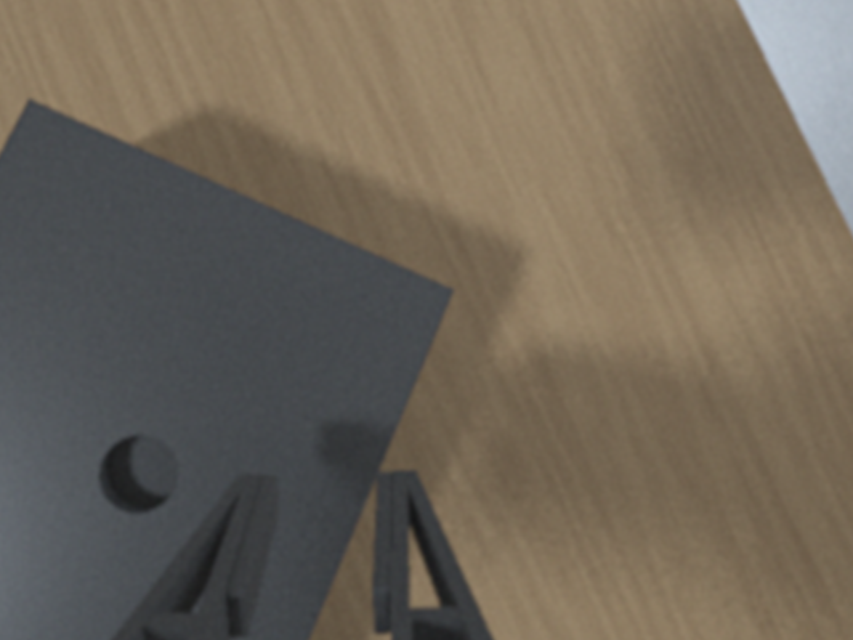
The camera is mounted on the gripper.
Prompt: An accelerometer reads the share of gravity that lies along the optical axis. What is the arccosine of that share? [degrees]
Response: 12 deg

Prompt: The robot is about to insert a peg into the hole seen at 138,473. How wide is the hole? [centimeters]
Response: 1 centimeter

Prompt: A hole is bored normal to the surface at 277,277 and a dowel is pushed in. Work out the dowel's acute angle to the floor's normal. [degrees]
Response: 0 deg

